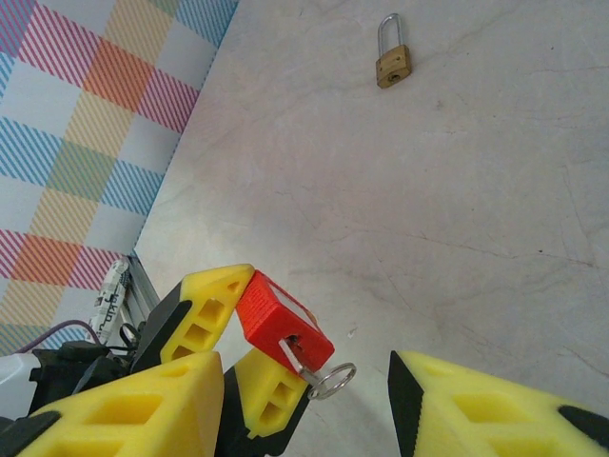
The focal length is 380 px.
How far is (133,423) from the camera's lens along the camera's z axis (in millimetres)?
73

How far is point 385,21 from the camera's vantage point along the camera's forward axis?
350 millimetres

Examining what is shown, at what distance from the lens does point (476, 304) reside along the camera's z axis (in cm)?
22.8

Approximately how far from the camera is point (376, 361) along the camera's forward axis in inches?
10.57

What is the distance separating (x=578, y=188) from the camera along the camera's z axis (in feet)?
0.67

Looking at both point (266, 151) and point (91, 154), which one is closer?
point (266, 151)

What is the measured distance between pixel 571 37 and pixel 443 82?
0.267 ft

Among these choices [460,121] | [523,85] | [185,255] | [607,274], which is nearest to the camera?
[607,274]

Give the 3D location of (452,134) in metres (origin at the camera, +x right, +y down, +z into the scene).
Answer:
(0.111, -0.069, 0.271)

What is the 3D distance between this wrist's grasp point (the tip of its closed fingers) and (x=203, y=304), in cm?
9.2

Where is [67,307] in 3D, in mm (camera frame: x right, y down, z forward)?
(-445, 149, 708)

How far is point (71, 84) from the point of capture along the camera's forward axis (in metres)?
0.59

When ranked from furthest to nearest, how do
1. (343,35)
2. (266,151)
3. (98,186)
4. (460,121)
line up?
1. (98,186)
2. (266,151)
3. (343,35)
4. (460,121)

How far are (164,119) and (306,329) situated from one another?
0.63 m

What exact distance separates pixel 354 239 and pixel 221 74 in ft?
1.42

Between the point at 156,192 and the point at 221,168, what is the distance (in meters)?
0.27

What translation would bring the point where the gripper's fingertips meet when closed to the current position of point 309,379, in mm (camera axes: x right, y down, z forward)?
(3, 32, 75)

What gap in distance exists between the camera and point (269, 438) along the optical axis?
0.18m

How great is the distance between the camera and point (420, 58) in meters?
0.31

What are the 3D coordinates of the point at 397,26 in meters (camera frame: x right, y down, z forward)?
(0.088, -0.184, 0.335)

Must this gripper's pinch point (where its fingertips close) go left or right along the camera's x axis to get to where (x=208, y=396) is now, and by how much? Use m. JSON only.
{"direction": "left", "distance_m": 0.021}

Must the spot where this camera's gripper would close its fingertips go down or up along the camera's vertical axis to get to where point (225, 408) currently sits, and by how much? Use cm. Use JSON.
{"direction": "down", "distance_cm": 6.2}

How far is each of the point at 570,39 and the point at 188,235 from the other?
470 mm

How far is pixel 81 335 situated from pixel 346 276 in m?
0.62

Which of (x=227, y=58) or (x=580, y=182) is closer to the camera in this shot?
(x=580, y=182)

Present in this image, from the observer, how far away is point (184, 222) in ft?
1.86

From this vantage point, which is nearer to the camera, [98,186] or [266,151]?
[266,151]
